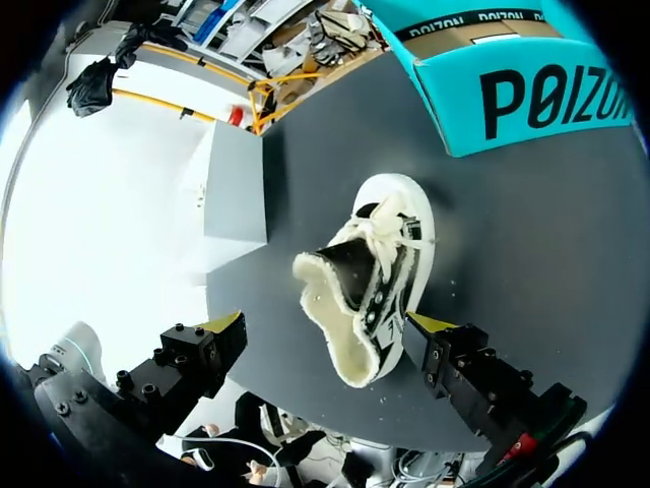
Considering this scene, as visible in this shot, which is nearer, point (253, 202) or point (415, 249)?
point (415, 249)

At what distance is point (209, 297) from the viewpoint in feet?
2.111

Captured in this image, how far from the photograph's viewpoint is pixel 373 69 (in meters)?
0.299

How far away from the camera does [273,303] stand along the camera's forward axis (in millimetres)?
407

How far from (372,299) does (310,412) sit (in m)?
0.325

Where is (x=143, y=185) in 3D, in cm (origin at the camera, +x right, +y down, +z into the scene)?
(-136.7, -41.7, 115.1)

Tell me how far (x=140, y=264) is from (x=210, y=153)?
1.325m

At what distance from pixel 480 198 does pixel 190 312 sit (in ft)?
5.699

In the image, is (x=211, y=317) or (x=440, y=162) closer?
(x=440, y=162)

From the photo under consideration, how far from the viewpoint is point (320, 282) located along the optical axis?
0.204 metres

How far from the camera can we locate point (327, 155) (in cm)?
35.0

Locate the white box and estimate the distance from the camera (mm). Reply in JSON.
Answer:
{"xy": [236, 182], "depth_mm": 409}

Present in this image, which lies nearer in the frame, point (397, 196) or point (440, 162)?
point (397, 196)

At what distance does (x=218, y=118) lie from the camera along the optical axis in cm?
186.7

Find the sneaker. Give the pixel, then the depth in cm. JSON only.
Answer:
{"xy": [371, 270], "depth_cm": 18.3}

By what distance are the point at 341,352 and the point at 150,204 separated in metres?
1.674

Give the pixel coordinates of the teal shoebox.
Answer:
(507,82)

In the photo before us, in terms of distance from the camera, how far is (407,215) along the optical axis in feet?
0.658

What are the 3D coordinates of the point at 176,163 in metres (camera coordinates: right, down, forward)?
(-1.218, -0.636, 1.369)

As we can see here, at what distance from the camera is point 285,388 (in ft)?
1.203
